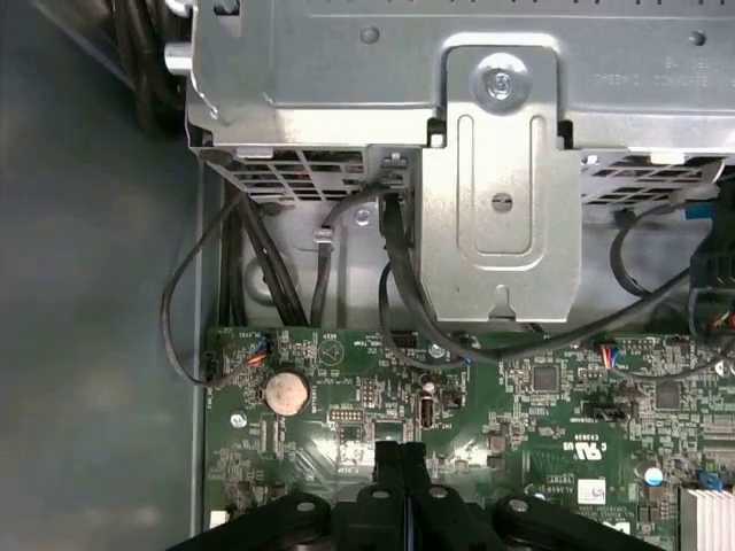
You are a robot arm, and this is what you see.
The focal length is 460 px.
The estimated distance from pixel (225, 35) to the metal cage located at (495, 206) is 9.7 centimetres.
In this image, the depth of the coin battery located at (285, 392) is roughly 21.1 centimetres.
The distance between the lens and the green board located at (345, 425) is 21.6 centimetres.
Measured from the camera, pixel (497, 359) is 20.0 centimetres away.
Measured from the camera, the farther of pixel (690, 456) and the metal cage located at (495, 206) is pixel (690, 456).
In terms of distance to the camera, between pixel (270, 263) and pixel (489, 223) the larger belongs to pixel (270, 263).
